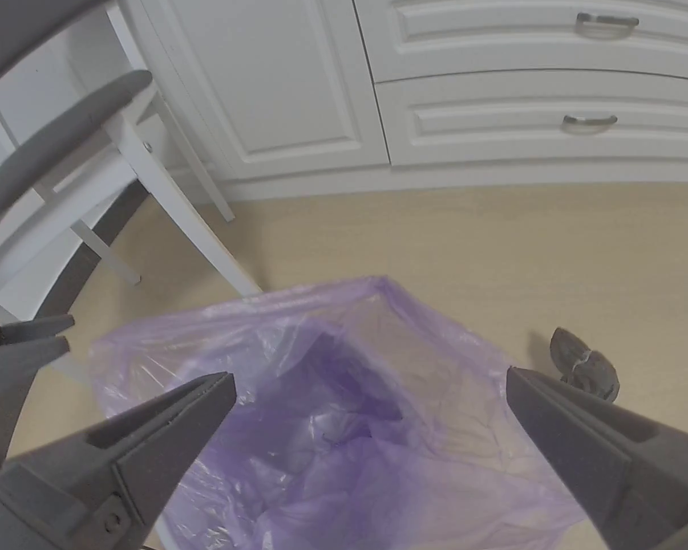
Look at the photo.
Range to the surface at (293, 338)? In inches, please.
9.8 in
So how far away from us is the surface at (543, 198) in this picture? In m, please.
0.524 m
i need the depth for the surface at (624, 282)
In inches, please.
14.9 in
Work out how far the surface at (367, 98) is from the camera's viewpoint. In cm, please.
47.1 cm
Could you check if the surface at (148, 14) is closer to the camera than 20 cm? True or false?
false
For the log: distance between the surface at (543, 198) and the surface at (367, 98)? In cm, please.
41.7 cm
